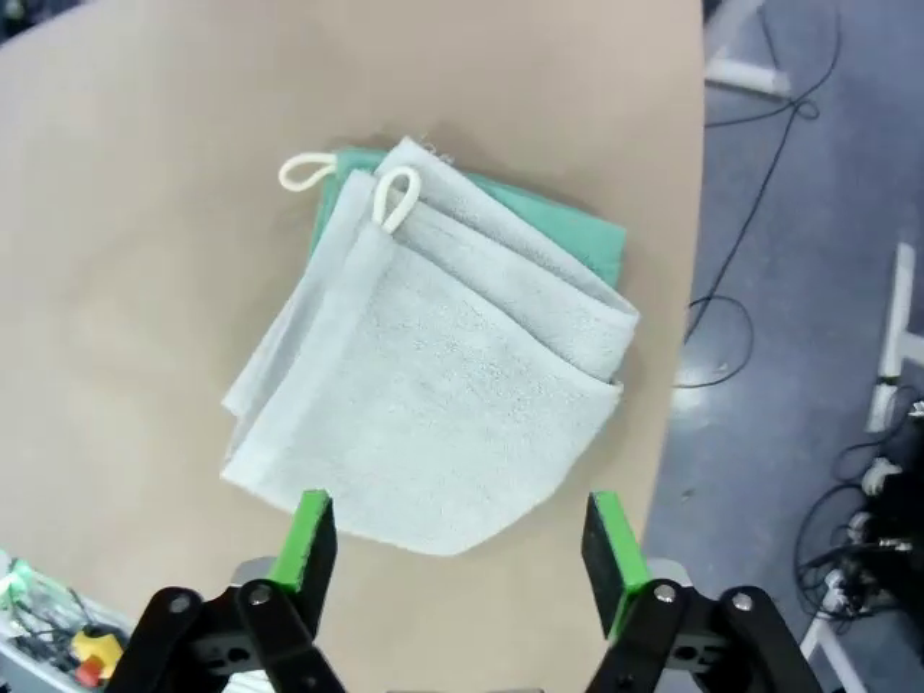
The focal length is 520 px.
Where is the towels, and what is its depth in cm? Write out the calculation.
Pixel: (435, 390)
Edge pixels: (347, 534), (522, 219)
Apparent span = sqrt((522 - 347)^2 + (534 - 219)^2) = 360 px
Actual span: about 19.9 cm
Distance = focal length * actual span / apparent span = 520 * 19.9 / 360 = 28.7 cm
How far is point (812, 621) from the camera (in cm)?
125.7
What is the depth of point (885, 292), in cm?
104.9
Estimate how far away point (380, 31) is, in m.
0.276
